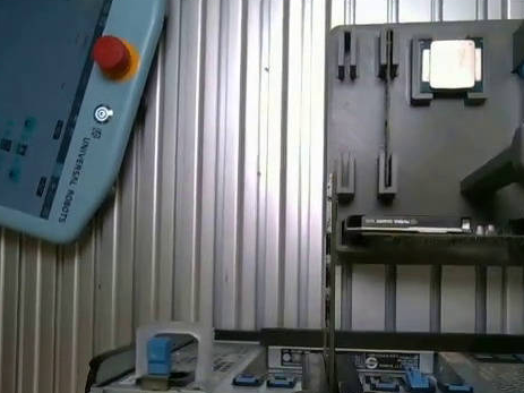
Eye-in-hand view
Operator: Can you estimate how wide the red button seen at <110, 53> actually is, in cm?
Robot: I'd say 2.9 centimeters.
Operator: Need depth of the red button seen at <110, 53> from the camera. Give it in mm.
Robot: I'd estimate 377 millimeters.
